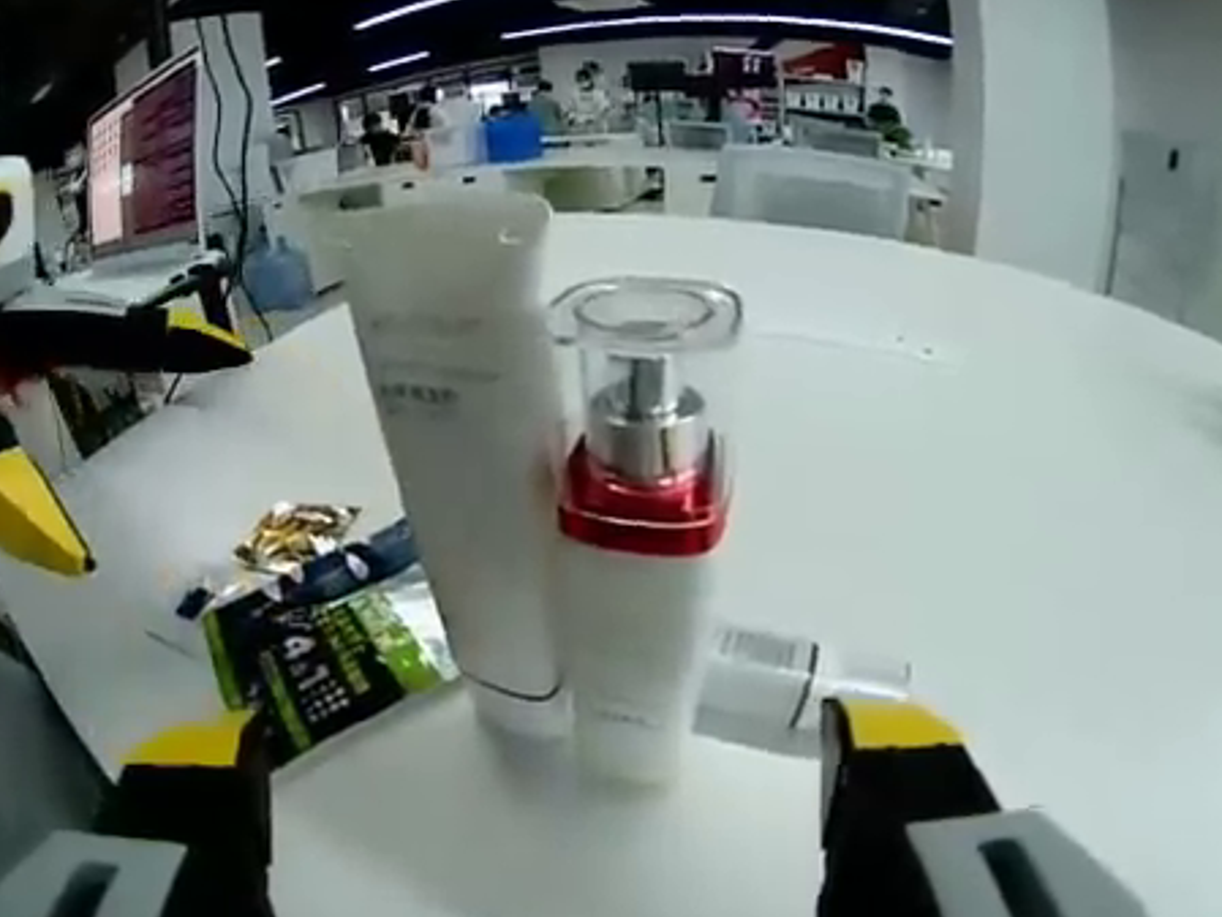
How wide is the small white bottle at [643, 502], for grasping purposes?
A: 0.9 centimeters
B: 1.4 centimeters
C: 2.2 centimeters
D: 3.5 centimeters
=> D
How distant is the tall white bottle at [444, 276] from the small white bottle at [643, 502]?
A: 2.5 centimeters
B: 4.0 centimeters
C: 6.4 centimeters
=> C
